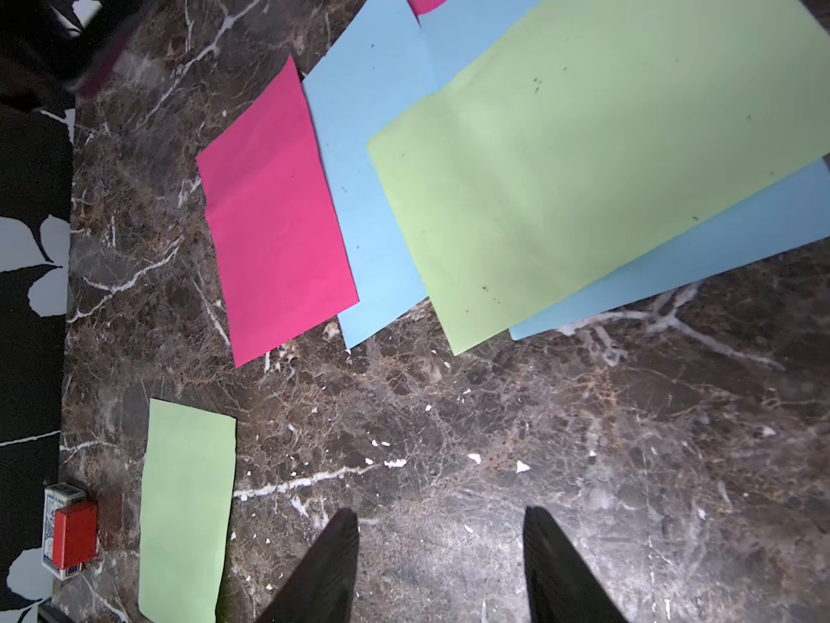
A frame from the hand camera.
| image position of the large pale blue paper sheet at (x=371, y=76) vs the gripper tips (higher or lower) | Higher. |
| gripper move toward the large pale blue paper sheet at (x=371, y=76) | Left by 5.2 cm, up by 12.3 cm and forward by 24.6 cm. |
